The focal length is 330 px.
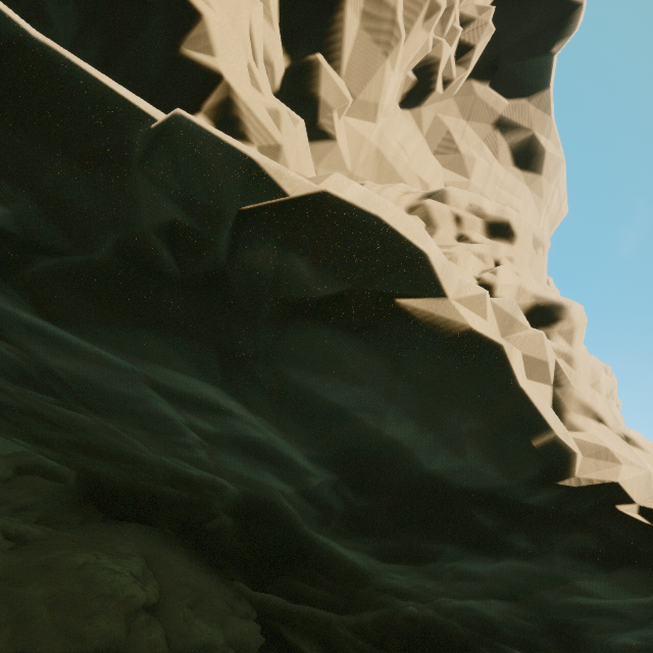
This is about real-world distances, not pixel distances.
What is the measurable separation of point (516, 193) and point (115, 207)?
2216 centimetres

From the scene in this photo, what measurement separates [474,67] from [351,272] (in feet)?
70.2

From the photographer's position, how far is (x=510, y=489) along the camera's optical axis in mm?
5238

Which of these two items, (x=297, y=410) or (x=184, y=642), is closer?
(x=297, y=410)

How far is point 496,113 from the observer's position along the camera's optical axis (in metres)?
18.9

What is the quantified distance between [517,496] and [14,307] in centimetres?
727

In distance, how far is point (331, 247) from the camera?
275 cm

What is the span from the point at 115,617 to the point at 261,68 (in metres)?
13.1

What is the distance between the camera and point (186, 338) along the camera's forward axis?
3367 millimetres

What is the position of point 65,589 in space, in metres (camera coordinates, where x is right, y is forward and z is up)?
(-4.21, 5.28, -4.25)

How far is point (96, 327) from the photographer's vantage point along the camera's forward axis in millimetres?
3334

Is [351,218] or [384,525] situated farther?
[384,525]

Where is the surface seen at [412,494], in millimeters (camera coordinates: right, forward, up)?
(1459, 5523, -2839)

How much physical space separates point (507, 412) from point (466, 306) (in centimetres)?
186

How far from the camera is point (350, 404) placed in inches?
172

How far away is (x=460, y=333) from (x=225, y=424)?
12.3 feet

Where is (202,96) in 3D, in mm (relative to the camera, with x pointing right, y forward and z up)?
(-2992, 7879, 5552)

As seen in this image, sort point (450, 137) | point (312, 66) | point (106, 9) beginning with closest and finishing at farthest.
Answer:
point (106, 9) < point (312, 66) < point (450, 137)

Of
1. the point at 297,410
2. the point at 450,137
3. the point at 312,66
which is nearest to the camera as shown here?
the point at 297,410

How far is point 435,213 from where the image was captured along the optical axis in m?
7.44

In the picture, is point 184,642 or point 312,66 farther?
point 312,66

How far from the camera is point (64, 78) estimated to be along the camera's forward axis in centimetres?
231

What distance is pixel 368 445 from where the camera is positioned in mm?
5098
